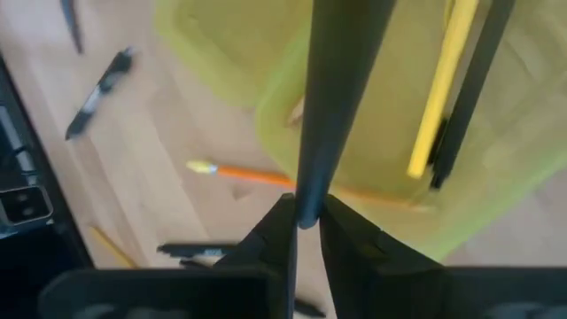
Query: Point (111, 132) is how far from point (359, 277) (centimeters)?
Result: 31.7 centimeters
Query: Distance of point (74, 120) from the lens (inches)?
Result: 12.5 inches
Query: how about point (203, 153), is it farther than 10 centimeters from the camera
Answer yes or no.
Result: Yes
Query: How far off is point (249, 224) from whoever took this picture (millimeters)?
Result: 241 millimeters
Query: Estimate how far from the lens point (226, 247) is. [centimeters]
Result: 25.0 centimeters
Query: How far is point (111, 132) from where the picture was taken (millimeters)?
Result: 303 millimeters
